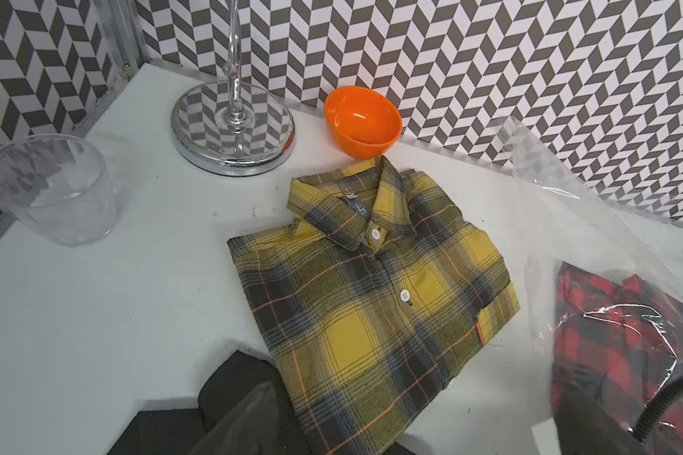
1. How close are the fingertips to the shirt at (x=378, y=290), distance-wise?
Options: 59.1 cm | 27.4 cm
27.4 cm
